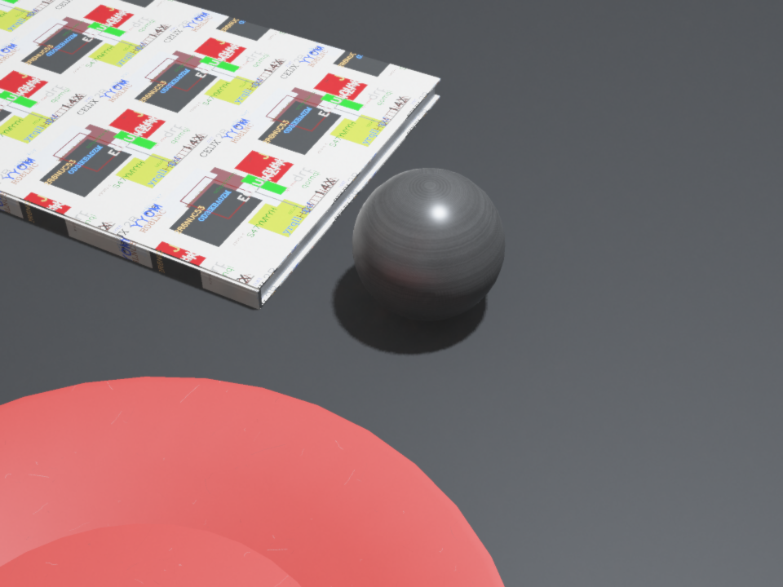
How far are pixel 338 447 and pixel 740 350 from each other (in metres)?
0.159

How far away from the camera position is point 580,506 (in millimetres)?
390

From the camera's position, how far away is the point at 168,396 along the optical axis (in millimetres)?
402

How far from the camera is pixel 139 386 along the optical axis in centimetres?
40.4

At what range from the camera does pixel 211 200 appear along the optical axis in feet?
1.592

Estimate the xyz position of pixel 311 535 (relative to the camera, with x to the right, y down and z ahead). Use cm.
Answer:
(-2.5, 7.6, 37.2)

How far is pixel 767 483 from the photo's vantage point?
396mm

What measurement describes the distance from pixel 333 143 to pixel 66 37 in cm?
15.7

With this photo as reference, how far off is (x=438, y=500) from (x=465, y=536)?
1.6cm

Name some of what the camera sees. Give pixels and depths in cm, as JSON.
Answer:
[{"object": "ball", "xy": [428, 244], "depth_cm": 41.1}]

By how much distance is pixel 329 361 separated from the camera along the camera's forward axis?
436mm

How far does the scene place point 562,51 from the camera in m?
0.582

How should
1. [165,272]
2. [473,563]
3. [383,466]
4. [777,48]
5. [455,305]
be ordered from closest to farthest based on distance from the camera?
[473,563] < [383,466] < [455,305] < [165,272] < [777,48]

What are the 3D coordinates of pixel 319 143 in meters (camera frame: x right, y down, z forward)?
(-0.031, -0.065, 0.512)

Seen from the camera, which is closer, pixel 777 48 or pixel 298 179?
pixel 298 179

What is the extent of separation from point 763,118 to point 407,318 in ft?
0.683

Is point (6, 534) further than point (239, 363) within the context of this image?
No

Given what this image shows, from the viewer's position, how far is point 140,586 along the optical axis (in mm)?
364
